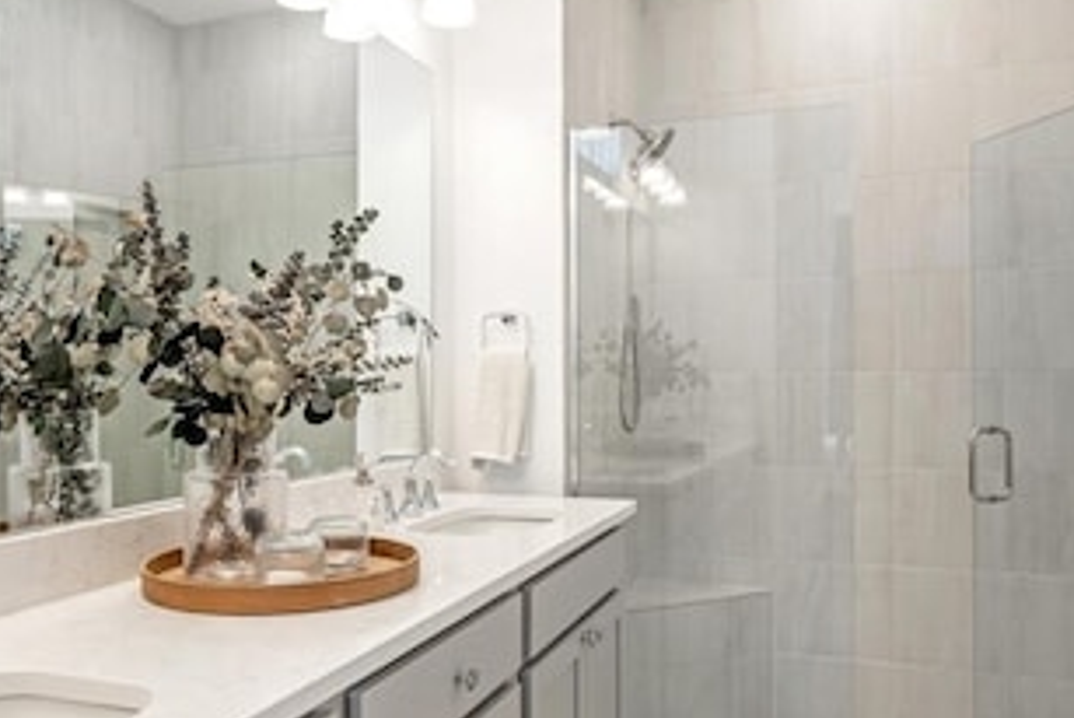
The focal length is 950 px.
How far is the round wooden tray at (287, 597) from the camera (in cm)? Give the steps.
Endpoints: (141, 587), (421, 571)
Actual span ≈ 39.4 cm
Span in pixels = √((421 − 141)² + (587 − 571)²) = 280 px
Depth = focal length × actual span / span in pixels = 950 × 39.4 / 280 = 133.7 cm
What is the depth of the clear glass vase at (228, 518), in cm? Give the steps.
Endpoints: (236, 474), (236, 581)
Actual span ≈ 16.5 cm
Span in pixels = 581 − 474 = 107 px
Depth = focal length × actual span / span in pixels = 950 × 16.5 / 107 = 146.5 cm
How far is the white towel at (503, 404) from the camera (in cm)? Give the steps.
Endpoints: (509, 344), (497, 464)
Actual span ≈ 33.1 cm
Span in pixels = √((509 − 497)² + (464 − 344)²) = 121 px
Depth = focal length × actual span / span in pixels = 950 × 33.1 / 121 = 259.9 cm
